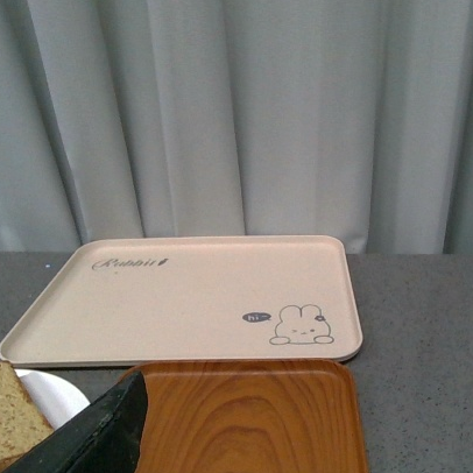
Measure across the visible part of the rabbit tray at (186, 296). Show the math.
Real size ≈ 37.9 cm
Opposite edges: (31, 304), (353, 296)
Size in the image = √((353 − 31)² + (304 − 296)²) = 322 px
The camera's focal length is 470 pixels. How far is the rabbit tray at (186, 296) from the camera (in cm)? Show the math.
Distance from the camera = focal length × real size / size in the image = 470 × 37.9 / 322 = 55.3 cm
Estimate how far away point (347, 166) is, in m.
0.616
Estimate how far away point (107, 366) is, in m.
0.468
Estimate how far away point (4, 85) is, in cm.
55.8
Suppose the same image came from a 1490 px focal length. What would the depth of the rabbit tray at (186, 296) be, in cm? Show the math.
Distance from the camera = focal length × real size / size in the image = 1490 × 37.9 / 322 = 175.4 cm
